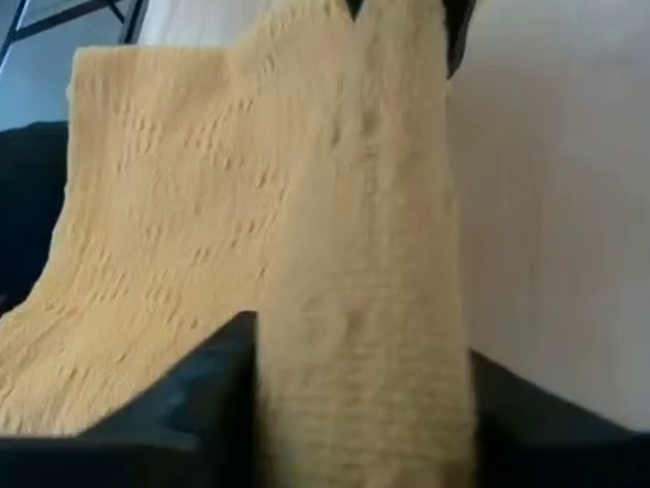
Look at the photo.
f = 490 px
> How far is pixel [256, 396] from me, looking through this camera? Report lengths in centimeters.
approx. 7.6 centimeters
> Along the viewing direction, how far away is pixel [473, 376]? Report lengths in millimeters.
approx. 74 millimeters
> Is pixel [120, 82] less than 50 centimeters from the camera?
yes
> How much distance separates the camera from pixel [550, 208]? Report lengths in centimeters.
approx. 15.4 centimeters
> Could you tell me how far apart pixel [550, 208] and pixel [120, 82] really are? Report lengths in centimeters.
approx. 19.0 centimeters
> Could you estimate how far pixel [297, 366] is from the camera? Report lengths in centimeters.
approx. 7.2 centimeters
